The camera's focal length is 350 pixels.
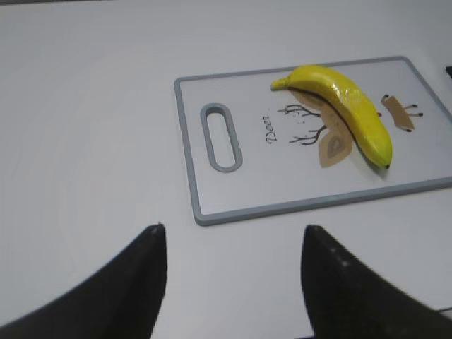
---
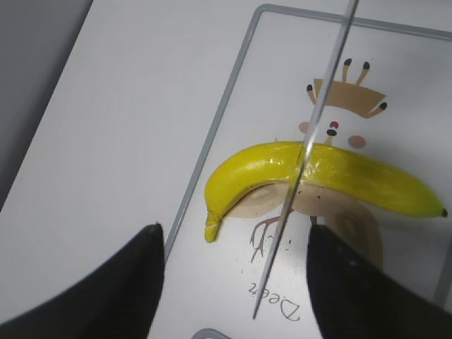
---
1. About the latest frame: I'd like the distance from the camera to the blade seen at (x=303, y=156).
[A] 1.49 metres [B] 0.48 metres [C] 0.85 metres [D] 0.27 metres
D
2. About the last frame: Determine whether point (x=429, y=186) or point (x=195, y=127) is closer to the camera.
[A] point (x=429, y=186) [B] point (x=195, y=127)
A
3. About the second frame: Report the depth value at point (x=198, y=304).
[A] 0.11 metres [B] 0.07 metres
B
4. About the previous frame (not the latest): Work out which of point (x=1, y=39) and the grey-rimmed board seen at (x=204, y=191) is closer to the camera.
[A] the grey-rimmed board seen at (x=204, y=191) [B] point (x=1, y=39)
A
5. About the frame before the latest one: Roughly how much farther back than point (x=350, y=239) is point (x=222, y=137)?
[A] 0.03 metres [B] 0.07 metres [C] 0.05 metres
B
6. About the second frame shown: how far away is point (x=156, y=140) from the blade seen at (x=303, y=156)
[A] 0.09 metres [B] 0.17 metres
B
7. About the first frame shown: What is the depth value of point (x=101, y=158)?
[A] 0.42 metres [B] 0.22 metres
A
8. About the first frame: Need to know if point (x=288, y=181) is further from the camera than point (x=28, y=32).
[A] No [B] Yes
A
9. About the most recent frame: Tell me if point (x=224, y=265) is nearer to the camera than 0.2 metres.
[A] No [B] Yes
A
